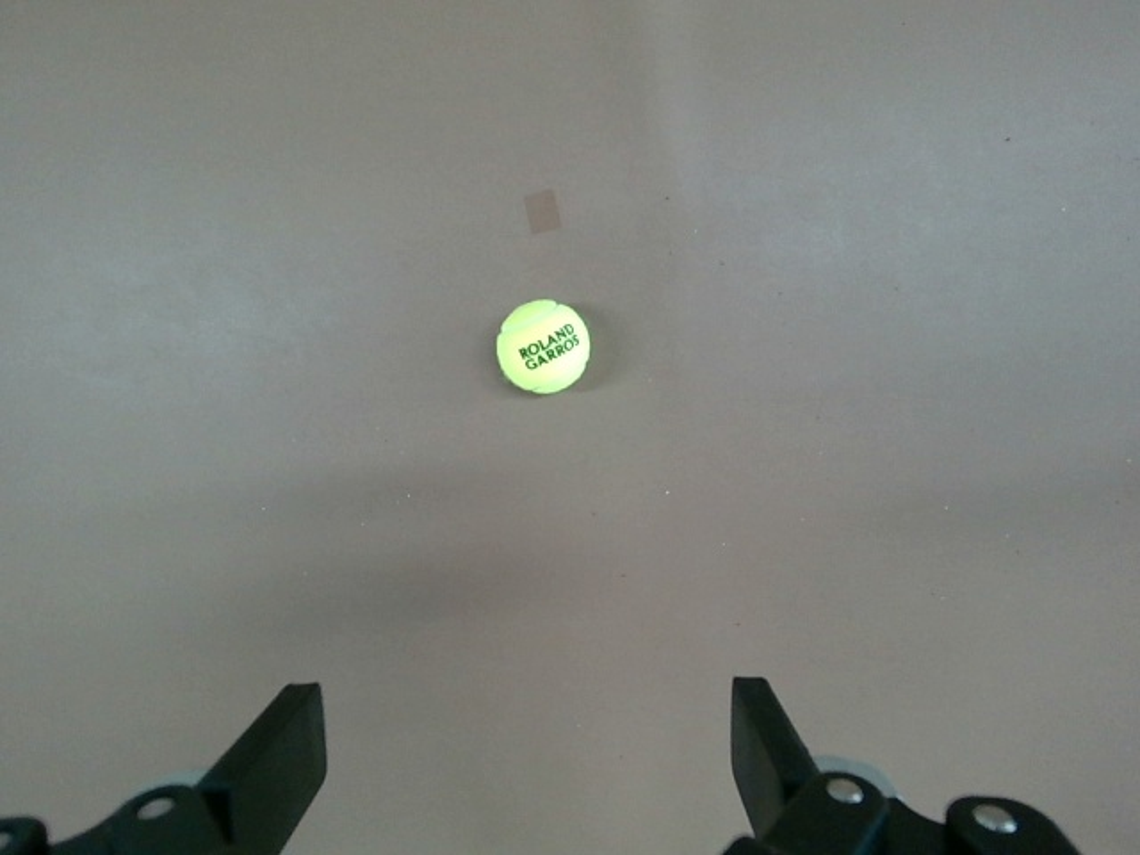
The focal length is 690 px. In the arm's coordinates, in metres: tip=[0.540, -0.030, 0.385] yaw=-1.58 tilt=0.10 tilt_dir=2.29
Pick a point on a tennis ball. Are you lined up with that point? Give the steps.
Tennis ball: pixel (544, 339)
Going straight down, the gripper lands at: (601, 435)
Gap right in the image ~ -0.037 m
Gap up in the image ~ 0.079 m
Image right, in the arm's axes = (cos(yaw), sin(yaw)) = (cos(-1.58), sin(-1.58)) = (-0.009, -1.000)
Image up, in the arm's axes = (-sin(yaw), cos(yaw)) = (1.000, -0.009)
Move = gap right * image right + gap up * image up = -0.037 * (-0.009, -1.000) + 0.079 * (1.000, -0.009) = (0.079, 0.036) m
New position = tip + move = (0.540, -0.030) + (0.079, 0.036) = (0.619, 0.006) m
Distance to move = sqrt(0.079**2 + 0.036**2) = 0.087 m
Lined up (within 0.02 m)? 0.087 >= 0.02, so no
